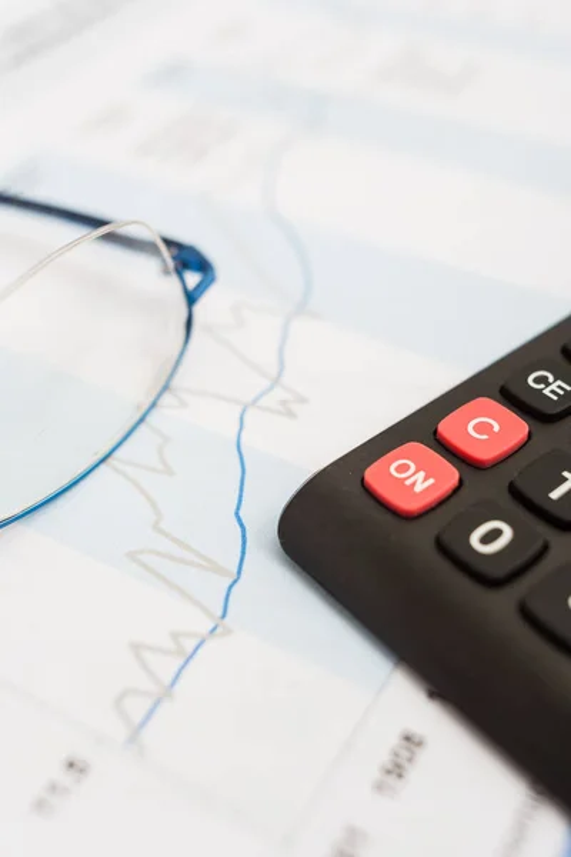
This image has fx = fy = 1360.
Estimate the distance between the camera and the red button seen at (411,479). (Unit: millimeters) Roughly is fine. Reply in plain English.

The camera is 173 mm from the red button seen at (411,479).

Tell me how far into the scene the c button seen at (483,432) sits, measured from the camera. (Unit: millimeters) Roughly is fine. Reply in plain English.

178 mm from the camera.

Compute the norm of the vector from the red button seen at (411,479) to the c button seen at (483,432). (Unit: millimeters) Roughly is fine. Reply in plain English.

I'd say 12 mm.

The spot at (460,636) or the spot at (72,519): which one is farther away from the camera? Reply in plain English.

The spot at (72,519) is the farther one.

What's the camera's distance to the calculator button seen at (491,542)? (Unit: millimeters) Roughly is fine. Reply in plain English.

It's 165 mm away.

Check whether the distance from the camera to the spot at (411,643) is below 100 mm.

nope

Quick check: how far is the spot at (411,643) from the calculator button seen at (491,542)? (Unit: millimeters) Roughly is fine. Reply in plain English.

That's roughly 16 mm.

